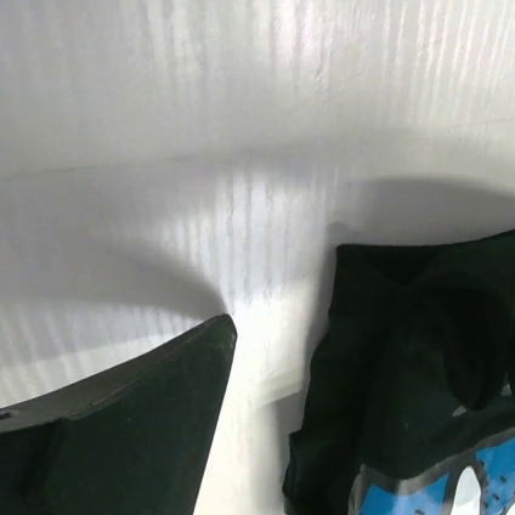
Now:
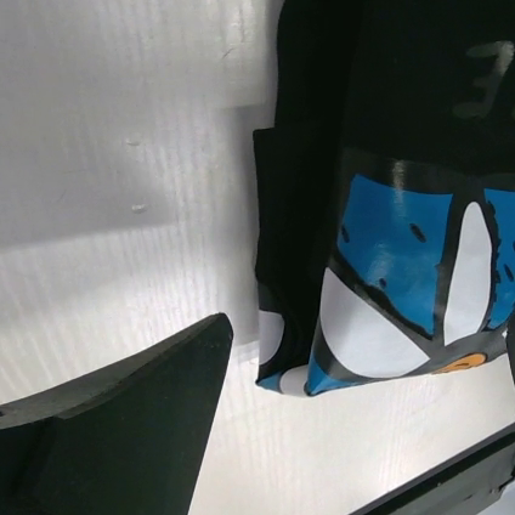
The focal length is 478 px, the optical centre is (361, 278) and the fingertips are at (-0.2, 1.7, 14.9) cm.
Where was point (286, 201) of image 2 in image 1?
[312, 466]
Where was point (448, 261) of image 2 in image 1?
[445, 514]
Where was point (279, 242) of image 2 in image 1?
[305, 485]
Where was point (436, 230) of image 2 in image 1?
[435, 501]
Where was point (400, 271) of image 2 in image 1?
out of view
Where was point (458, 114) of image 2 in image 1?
[456, 414]
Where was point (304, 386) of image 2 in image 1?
out of view
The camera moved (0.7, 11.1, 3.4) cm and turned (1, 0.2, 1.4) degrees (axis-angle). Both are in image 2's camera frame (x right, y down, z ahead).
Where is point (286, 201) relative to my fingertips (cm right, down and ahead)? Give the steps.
Match in image 1: (312, 466)
Lens distortion: small
Without the rotation = (312, 466) rotated by (-1, -0.2, -1.4) degrees = (315, 477)
Shift in y = 477 - 201 = 276 px
Pixels from centre = 477 - 278 = 199 px
Depth = (focal length * move down - pixels from centre * move ahead) / shift = (478 * 11.1 - 199 * 3.4) / 276 = (5305.8 - 676.6) / 276 = 4629.2 / 276 = 16.8 cm
Right of the camera = (x - centre x) * depth / focal length = (286 - 361) * 16.8 / 478 = -2.6 cm
Down from the camera = (y - centre y) * depth / focal length = (201 - 278) * 16.8 / 478 = -2.7 cm
Offset = (right, down, depth) - fingertips = (-2.6, -2.7, 16.8) - (-0.2, 1.7, 14.9) = (-2.4, -4.4, 1.9) cm
Between the fingers? no
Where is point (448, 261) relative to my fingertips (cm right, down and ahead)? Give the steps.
Match in image 1: (445, 514)
Lens distortion: small
Without the rotation = (445, 514) rotated by (-1, -0.2, -1.4) degrees = (450, 522)
Shift in y = 522 - 261 = 261 px
Pixels from centre = 522 - 278 = 244 px
Depth = (focal length * move down - pixels from centre * move ahead) / shift = (478 * 11.1 - 244 * 3.4) / 261 = (5305.8 - 829.6) / 261 = 4476.2 / 261 = 17.2 cm
Right of the camera = (x - centre x) * depth / focal length = (448 - 361) * 17.2 / 478 = 3.1 cm
Down from the camera = (y - centre y) * depth / focal length = (261 - 278) * 17.2 / 478 = -0.6 cm
Offset = (right, down, depth) - fingertips = (3.1, -0.6, 17.2) - (-0.2, 1.7, 14.9) = (3.3, -2.3, 2.3) cm
Between the fingers? no
